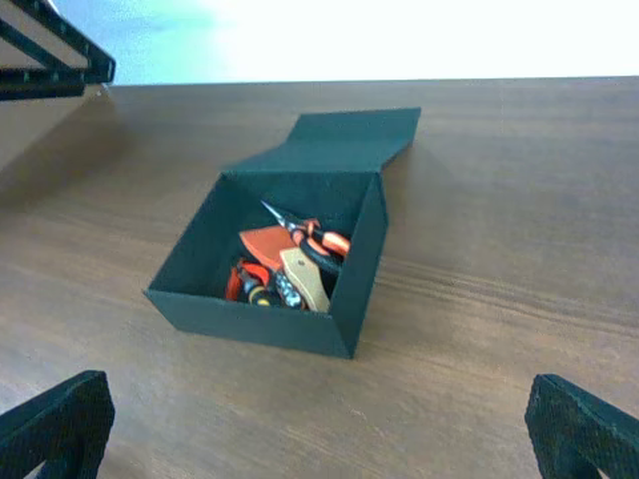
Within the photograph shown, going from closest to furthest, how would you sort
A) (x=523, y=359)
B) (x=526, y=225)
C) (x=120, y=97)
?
(x=523, y=359)
(x=526, y=225)
(x=120, y=97)

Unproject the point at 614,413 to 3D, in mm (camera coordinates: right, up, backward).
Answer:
(51, -30, -74)

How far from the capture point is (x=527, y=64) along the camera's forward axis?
2.090 feet

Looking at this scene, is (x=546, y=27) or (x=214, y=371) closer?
(x=214, y=371)

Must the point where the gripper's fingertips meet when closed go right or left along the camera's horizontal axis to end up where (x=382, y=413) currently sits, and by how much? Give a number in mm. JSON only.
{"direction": "right", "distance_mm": 54}

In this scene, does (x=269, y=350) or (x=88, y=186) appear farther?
(x=88, y=186)

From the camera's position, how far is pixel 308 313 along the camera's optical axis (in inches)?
14.28

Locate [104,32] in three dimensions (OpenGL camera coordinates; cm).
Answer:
(-48.2, 46.5, -95.8)

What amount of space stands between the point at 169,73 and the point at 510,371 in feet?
3.020

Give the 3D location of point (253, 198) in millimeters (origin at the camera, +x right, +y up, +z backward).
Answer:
(-84, 52, -555)

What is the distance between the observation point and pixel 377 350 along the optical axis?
407 mm

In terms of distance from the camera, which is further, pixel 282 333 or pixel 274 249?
pixel 274 249

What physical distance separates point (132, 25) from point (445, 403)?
0.952 meters

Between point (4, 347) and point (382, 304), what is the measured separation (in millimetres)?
477

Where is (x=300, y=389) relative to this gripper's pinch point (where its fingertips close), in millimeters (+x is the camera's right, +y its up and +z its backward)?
(-17, -104, -305)

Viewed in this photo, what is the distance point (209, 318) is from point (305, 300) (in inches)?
3.89

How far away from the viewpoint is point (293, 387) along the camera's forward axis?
402 millimetres

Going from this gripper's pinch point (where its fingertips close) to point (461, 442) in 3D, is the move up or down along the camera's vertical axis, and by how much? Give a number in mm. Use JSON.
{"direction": "down", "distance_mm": 124}

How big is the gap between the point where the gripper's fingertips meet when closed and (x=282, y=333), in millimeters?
319

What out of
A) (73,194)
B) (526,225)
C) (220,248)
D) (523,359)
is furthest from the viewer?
(73,194)

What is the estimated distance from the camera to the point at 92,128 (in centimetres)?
93.0

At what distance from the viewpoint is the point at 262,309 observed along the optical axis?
38.3 centimetres

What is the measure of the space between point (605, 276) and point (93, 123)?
983 mm

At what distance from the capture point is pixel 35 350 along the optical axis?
1.708 ft

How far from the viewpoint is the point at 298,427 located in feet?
1.233

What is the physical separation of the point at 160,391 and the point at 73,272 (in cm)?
27.3

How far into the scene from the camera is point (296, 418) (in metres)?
0.382
